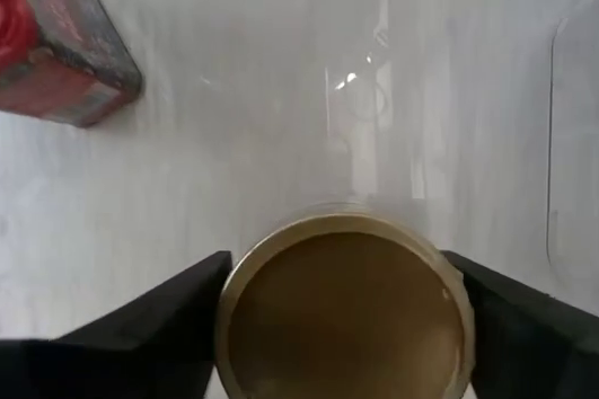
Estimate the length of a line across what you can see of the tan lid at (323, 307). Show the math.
Actual span: about 5.7 cm
Edges: (218, 307), (472, 307)
Span in pixels = 472 - 218 = 254 px
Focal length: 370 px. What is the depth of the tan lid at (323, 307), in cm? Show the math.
Distance = focal length * actual span / span in pixels = 370 * 5.7 / 254 = 8.3 cm
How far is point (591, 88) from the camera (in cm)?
17.9
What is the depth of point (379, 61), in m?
0.18
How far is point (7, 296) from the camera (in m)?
0.20
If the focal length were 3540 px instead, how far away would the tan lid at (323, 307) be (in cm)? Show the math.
Distance = focal length * actual span / span in pixels = 3540 * 5.7 / 254 = 79.4 cm
